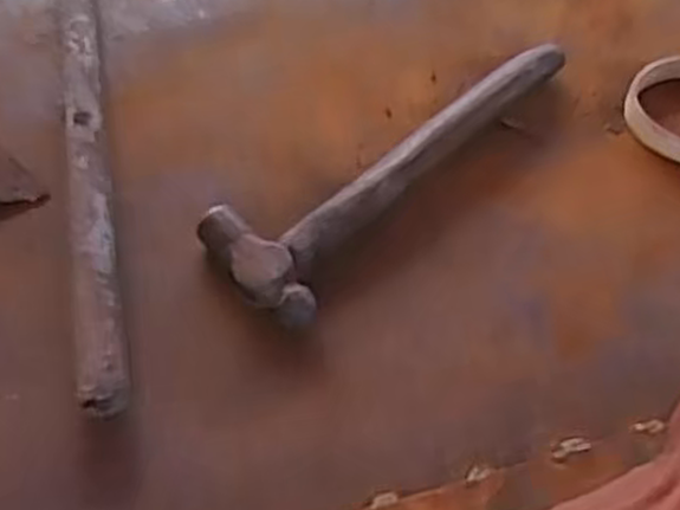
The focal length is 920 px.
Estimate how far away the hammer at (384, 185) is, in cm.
59.7
